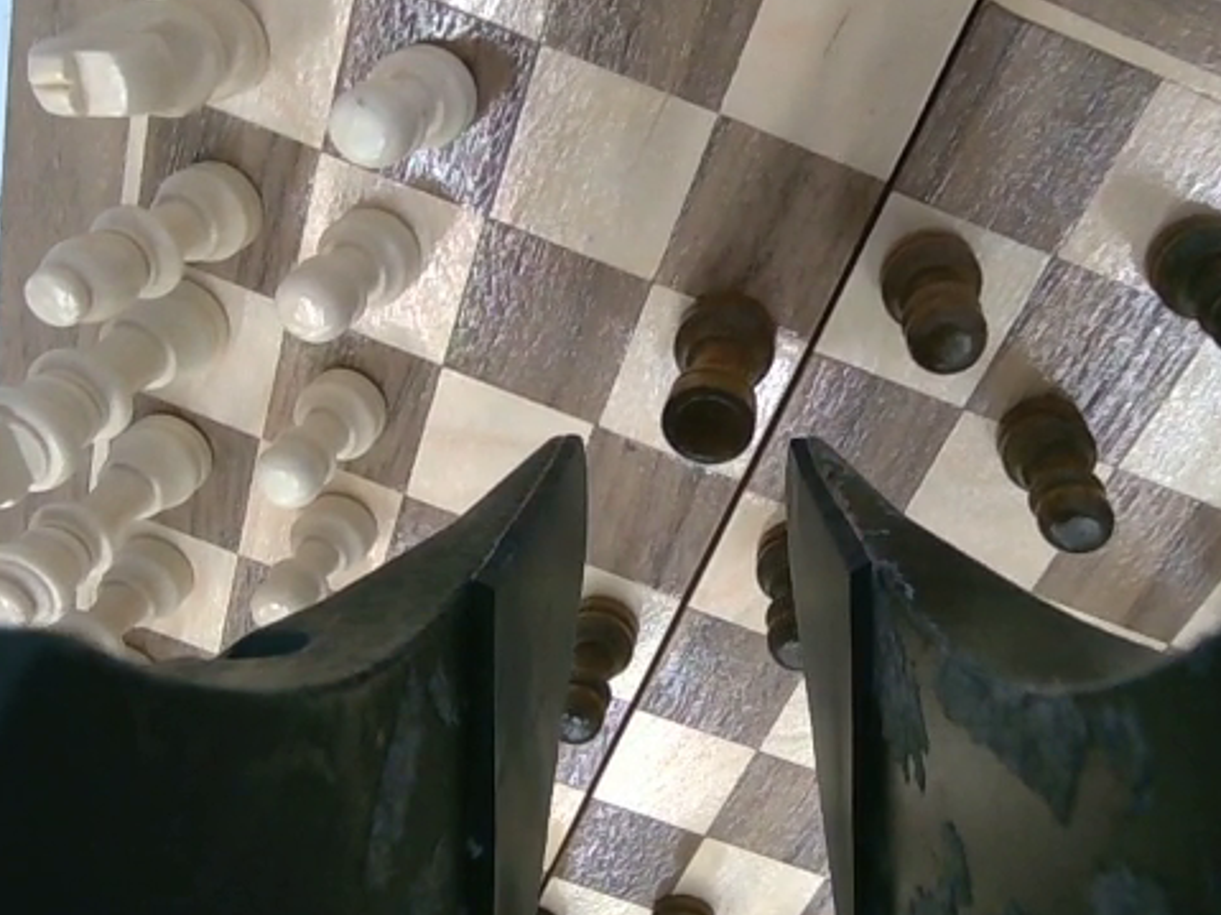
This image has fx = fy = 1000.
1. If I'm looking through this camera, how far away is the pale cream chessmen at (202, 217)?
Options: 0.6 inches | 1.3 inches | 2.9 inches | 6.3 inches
6.3 inches
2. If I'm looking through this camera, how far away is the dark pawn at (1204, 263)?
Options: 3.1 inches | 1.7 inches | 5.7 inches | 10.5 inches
5.7 inches
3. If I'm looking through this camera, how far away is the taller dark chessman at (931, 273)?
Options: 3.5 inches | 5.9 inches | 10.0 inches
5.9 inches
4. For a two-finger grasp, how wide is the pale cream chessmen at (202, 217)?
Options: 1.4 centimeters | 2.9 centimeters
1.4 centimeters
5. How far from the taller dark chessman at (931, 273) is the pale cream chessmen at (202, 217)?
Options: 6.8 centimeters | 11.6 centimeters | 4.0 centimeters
11.6 centimeters
